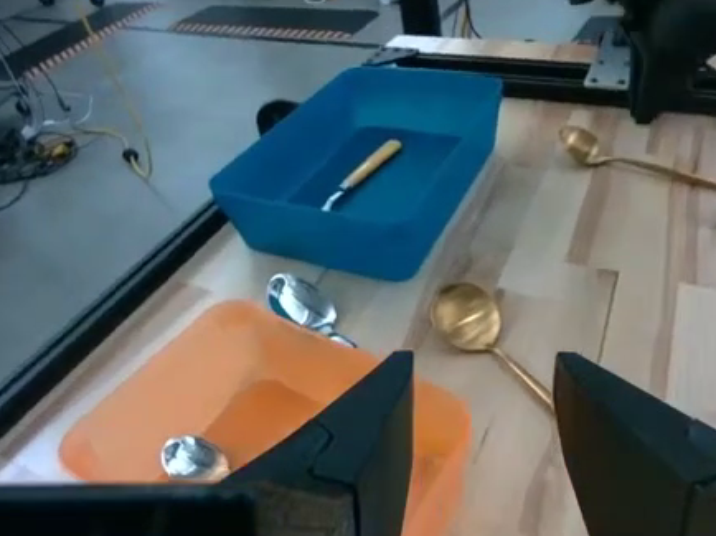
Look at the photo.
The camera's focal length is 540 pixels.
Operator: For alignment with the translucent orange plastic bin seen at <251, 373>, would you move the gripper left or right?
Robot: Left
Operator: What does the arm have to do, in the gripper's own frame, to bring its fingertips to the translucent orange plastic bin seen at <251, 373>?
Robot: 139 millimetres left / 131 millimetres down / 227 millimetres forward
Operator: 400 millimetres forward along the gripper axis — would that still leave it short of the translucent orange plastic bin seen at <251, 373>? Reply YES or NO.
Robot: NO
